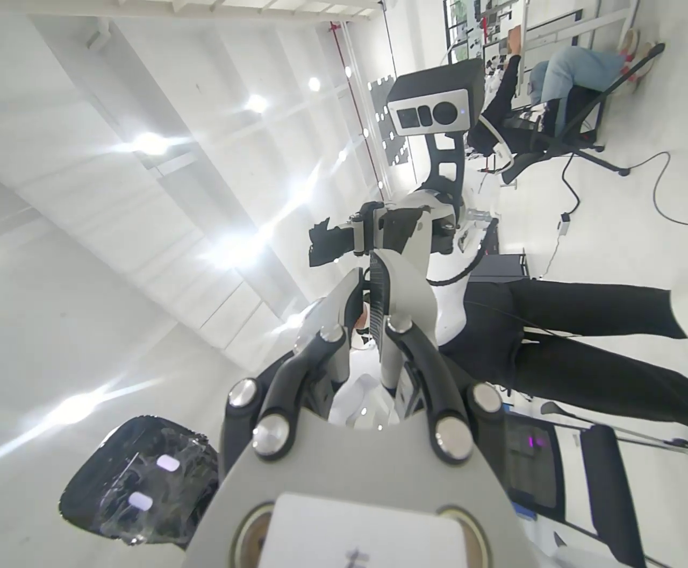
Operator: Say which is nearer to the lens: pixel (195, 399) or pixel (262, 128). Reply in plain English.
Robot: Depth-wise, of pixel (195, 399) and pixel (262, 128), the nearer is pixel (195, 399).
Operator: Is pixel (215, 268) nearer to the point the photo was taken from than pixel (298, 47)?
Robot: Yep.
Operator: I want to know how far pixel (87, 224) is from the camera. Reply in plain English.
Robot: The distance between the camera and pixel (87, 224) comes out to 2.5 m.
